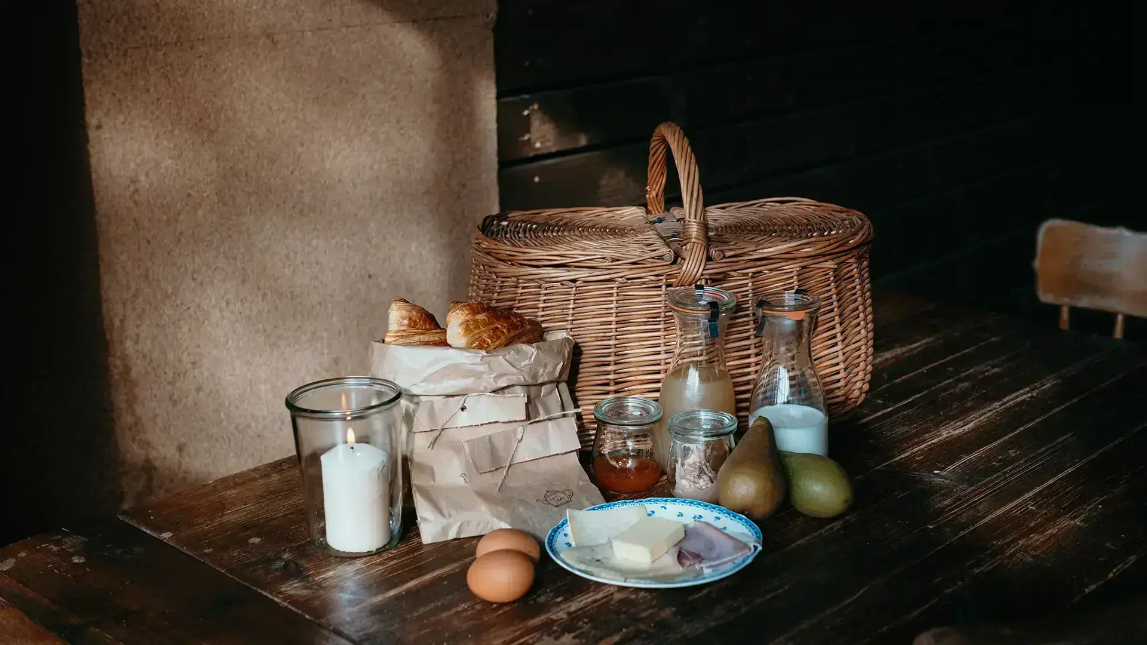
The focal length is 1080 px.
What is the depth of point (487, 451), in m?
1.209
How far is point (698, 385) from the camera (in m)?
1.280
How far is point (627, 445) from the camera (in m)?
1.251
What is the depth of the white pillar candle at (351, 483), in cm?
111.3
